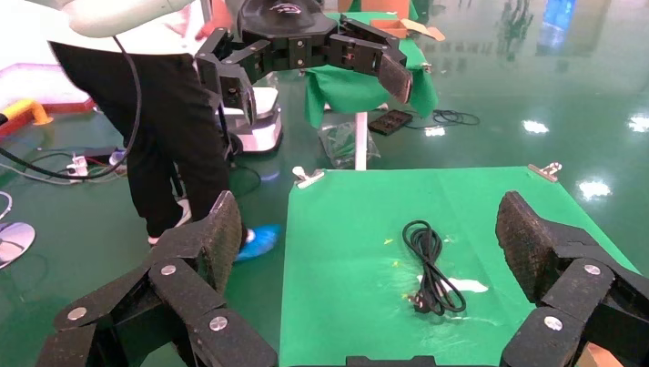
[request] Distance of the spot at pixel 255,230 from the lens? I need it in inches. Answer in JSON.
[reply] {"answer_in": 69.8}
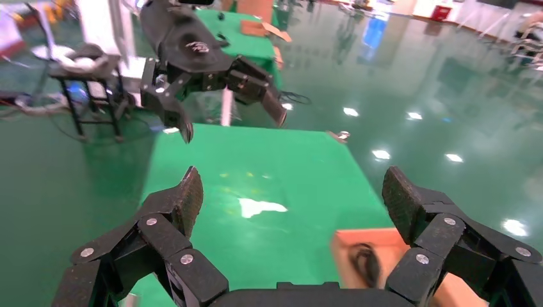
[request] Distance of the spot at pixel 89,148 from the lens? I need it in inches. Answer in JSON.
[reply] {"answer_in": 69.1}
